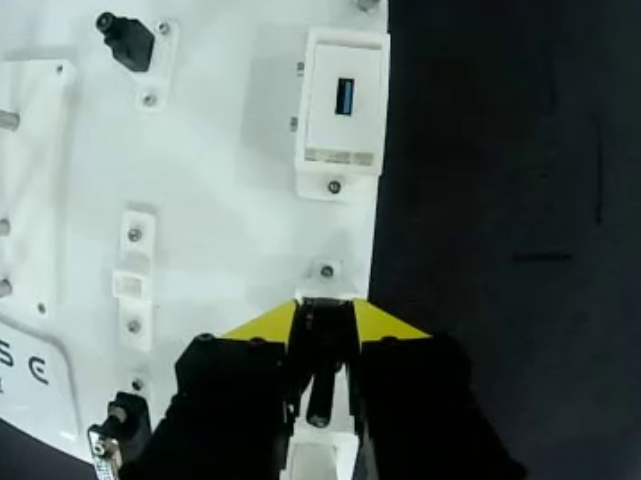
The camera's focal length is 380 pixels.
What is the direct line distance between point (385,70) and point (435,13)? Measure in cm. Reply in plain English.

Just about 5.4 centimetres.

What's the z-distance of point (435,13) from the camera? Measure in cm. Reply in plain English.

13.6 centimetres, roughly.

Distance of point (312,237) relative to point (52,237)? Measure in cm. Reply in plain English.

Somewhere around 11.7 centimetres.

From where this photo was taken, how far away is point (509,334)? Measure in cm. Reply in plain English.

It's roughly 15.3 centimetres from the lens.

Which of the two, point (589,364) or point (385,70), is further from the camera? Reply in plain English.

Point (589,364), I'd say.

